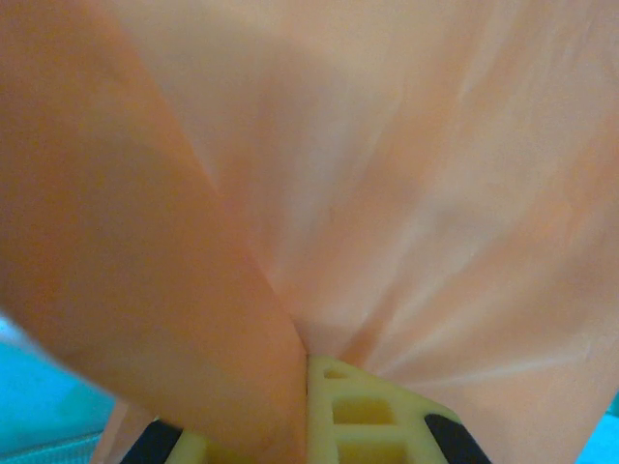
Operator: What's the camera depth reading for the paper @ [387, 193]? Measure in cm. Answer in a sentence.
Robot: From where the picture was taken, the paper @ [387, 193] is about 9.2 centimetres away.
Operator: Based on this photo, what's the distance between the paper @ [387, 193] and the spot at [280, 86]? Measure in cm. Answer in a sentence.
Robot: distance from the paper @ [387, 193] to the spot at [280, 86] is roughly 3.5 centimetres
Operator: What depth does the camera see the spot at [381, 245] at? Measure in cm. Answer in a sentence.
Robot: Looking through the camera, the spot at [381, 245] is about 9.4 centimetres away.
Operator: Report the depth value at the spot at [469, 288]. Measure in cm. Answer in a sentence.
Robot: The photo places the spot at [469, 288] at a depth of 11.3 centimetres.
Operator: Estimate the distance between the camera and the spot at [354, 67]. Measure in cm. Answer in a sentence.
Robot: The depth at the spot at [354, 67] is 8.4 centimetres.
Operator: If I'm looking through this camera, how far away is the spot at [329, 38]? Measure in cm. Answer in a sentence.
Robot: The depth of the spot at [329, 38] is 8.0 centimetres.
Operator: Which lies at the greater depth: the spot at [495, 346] or the spot at [221, 92]? Answer in a sentence.
Robot: Measured from the camera, the farther of the spot at [495, 346] and the spot at [221, 92] is the spot at [495, 346].
